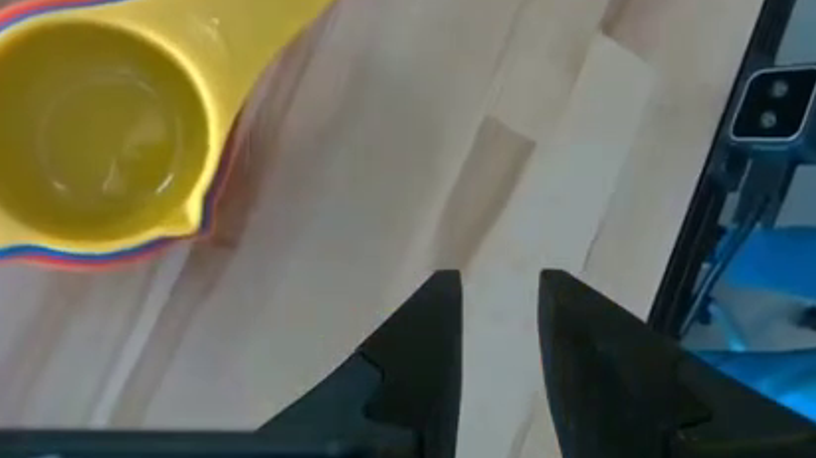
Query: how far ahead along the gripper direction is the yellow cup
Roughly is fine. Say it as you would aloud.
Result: twelve centimetres
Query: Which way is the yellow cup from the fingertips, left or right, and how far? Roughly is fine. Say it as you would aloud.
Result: left by thirteen centimetres
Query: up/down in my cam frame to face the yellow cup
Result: up
